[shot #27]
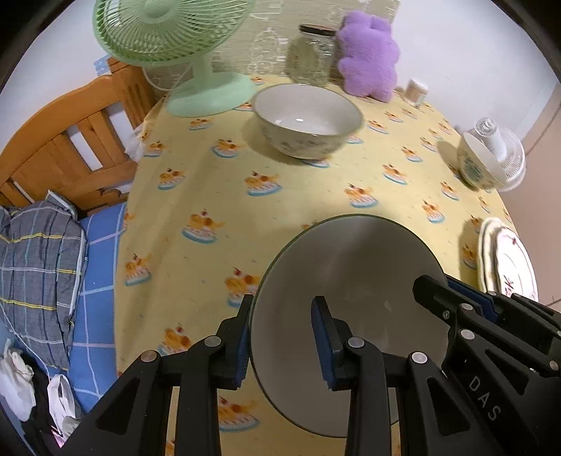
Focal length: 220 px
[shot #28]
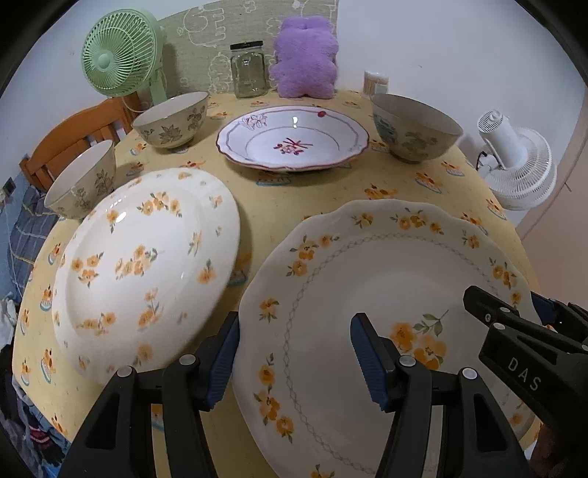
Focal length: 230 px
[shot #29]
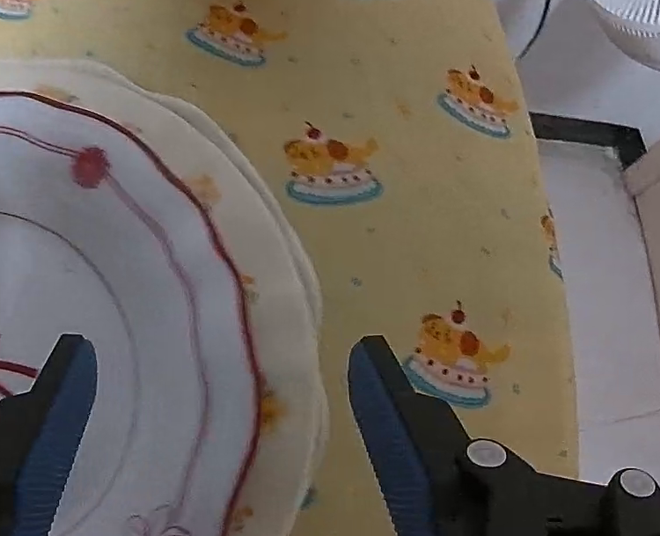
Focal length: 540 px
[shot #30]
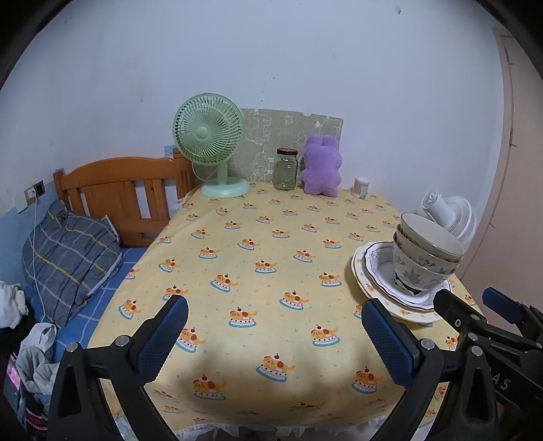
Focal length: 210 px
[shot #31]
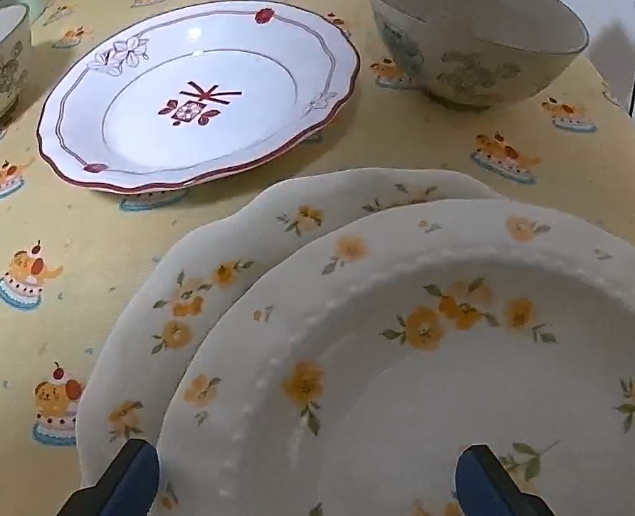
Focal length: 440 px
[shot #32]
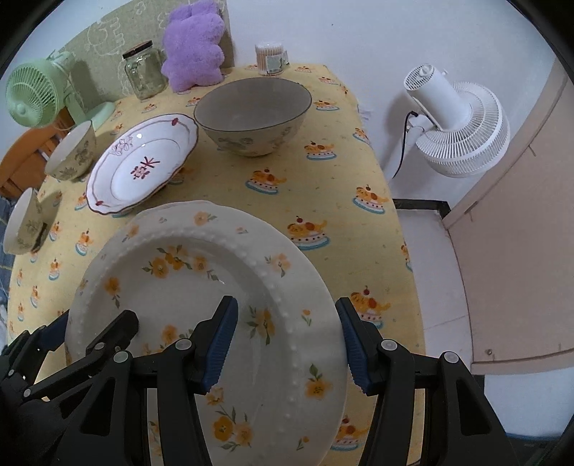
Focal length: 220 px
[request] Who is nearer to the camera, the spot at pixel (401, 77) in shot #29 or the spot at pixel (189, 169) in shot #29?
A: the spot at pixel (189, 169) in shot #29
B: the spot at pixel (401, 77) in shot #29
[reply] A: the spot at pixel (189, 169) in shot #29
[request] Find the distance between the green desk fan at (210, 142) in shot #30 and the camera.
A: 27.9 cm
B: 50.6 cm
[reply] B: 50.6 cm
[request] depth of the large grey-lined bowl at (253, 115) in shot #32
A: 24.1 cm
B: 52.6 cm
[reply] A: 24.1 cm
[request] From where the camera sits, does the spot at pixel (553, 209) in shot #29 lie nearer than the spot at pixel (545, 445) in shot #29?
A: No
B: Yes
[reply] A: No
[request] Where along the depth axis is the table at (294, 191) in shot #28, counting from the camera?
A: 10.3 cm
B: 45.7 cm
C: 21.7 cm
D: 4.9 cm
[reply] C: 21.7 cm
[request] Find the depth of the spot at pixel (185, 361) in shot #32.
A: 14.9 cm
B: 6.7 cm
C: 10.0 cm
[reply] B: 6.7 cm
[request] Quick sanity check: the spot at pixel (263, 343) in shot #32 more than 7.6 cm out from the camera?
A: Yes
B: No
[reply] A: Yes
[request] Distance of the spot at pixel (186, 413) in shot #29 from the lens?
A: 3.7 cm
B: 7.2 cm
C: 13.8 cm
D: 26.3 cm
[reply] C: 13.8 cm
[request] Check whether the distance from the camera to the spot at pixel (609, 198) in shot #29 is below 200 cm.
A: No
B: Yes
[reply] B: Yes
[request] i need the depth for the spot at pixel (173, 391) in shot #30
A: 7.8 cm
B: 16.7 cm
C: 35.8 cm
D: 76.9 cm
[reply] B: 16.7 cm
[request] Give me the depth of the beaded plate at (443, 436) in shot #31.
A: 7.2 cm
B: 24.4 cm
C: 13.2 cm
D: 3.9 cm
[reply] C: 13.2 cm
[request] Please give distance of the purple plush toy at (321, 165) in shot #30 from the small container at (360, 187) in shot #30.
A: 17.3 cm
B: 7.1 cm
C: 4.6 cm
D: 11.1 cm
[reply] A: 17.3 cm
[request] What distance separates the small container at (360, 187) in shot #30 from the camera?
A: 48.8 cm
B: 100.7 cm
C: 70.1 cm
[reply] C: 70.1 cm
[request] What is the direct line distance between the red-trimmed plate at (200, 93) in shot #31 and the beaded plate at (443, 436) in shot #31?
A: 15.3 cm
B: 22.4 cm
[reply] B: 22.4 cm
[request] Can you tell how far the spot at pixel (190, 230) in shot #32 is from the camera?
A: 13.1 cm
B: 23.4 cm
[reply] A: 13.1 cm
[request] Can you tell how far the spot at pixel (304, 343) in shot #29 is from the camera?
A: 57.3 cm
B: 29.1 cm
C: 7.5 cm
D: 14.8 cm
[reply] D: 14.8 cm
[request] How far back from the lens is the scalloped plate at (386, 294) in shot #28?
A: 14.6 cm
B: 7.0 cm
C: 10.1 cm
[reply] A: 14.6 cm
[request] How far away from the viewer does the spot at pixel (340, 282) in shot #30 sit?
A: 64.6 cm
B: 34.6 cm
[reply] B: 34.6 cm
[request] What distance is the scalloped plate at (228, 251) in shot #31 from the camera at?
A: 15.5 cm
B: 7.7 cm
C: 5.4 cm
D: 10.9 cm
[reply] A: 15.5 cm
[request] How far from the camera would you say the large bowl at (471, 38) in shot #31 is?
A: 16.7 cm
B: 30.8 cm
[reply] A: 16.7 cm
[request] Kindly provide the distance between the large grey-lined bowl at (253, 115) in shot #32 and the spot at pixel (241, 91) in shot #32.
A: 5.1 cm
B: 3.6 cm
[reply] B: 3.6 cm
